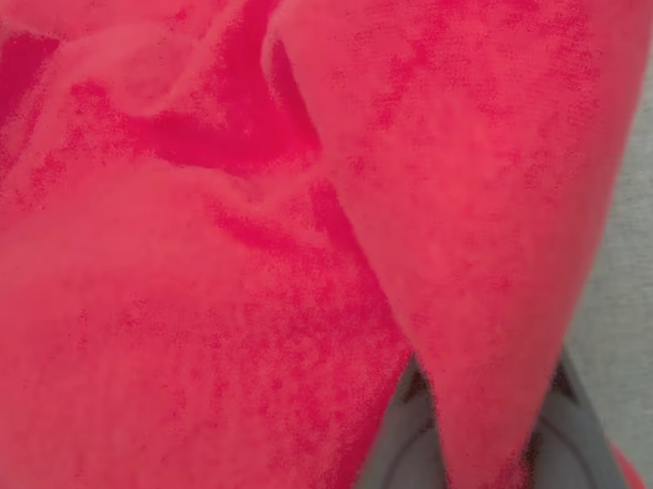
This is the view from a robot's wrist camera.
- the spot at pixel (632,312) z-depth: 0.163 m
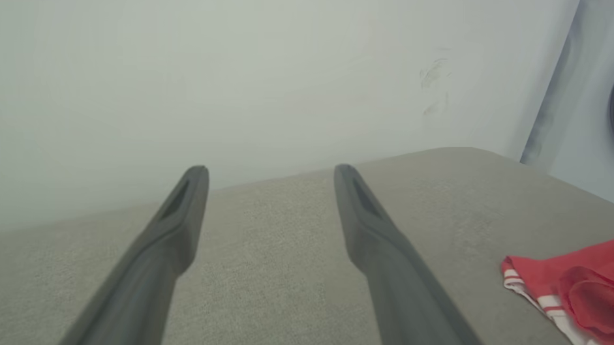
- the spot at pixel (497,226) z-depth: 0.395 m
